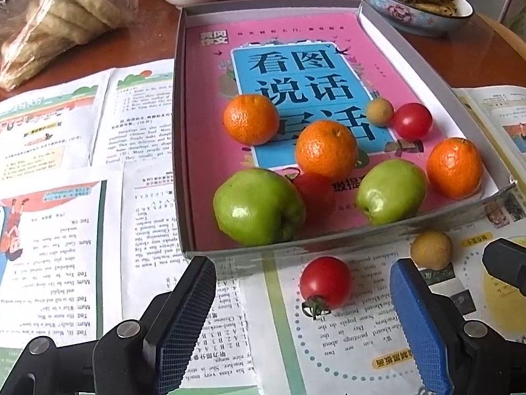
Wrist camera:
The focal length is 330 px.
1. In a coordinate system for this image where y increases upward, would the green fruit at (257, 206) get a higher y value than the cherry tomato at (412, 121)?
no
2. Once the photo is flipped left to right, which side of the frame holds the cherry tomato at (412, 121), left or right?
left
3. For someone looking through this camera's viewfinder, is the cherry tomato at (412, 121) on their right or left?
right
